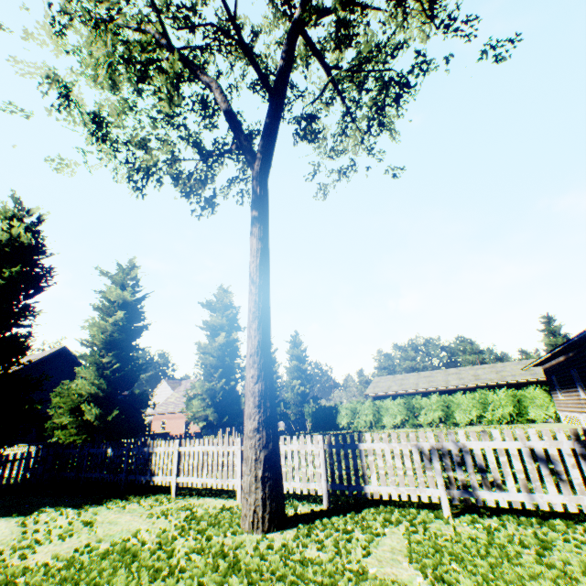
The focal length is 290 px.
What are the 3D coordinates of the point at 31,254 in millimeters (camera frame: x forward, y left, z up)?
(13328, 11891, 1770)

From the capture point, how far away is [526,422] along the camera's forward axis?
2436 cm

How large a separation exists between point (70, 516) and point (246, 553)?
5724mm

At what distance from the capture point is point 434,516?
5.46 metres

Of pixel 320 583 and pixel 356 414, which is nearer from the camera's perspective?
pixel 320 583

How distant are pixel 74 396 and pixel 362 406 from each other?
25212mm

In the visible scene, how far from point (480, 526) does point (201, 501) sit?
674 centimetres

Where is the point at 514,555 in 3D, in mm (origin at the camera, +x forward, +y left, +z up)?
(3867, -2919, -3462)

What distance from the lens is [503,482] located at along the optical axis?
7.42 m

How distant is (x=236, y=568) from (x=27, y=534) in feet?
17.7

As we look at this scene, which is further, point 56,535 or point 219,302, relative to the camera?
point 219,302

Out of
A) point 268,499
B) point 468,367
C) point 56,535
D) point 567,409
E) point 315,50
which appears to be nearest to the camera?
point 268,499

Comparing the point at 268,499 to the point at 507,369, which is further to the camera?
the point at 507,369

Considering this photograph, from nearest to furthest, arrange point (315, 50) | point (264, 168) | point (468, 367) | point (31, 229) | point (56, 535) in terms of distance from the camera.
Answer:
1. point (56, 535)
2. point (264, 168)
3. point (315, 50)
4. point (31, 229)
5. point (468, 367)

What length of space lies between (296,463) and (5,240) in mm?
15709

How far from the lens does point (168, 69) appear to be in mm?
9883

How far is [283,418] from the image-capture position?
29.9 metres

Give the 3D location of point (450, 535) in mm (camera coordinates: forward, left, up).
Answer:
(4641, -2487, -3836)

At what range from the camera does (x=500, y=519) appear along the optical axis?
517 centimetres

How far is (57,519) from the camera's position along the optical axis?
6902 millimetres

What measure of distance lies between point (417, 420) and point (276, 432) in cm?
2806

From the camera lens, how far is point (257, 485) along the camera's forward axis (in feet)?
18.2

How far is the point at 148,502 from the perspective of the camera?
8.42 metres
